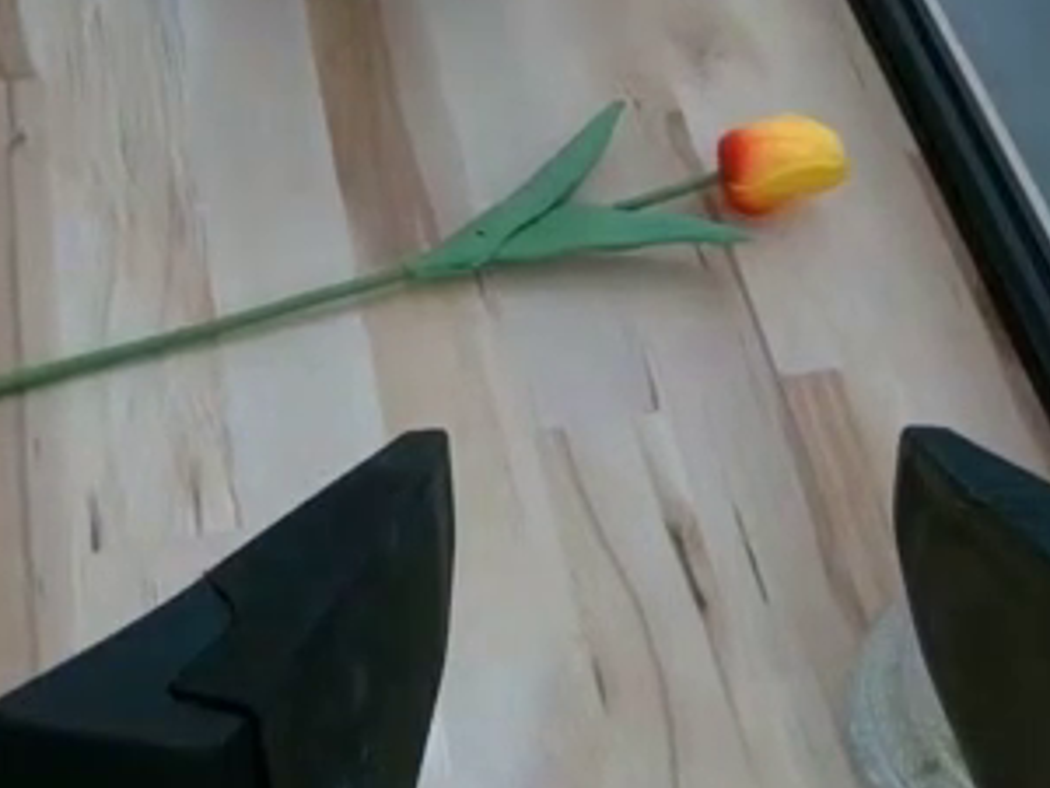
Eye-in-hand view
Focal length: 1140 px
Which side of the image should the yellow-orange flower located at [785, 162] move toward to become horizontally centred?
=> left
Looking at this image, is the yellow-orange flower narrow enough for a gripper whose fingers open to 6 cm? Answer yes or no.
=> Yes
Pretend the robot grabs the yellow-orange flower and brings it to the leaf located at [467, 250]. Does the gripper carry it left or right in the frame?
=> left
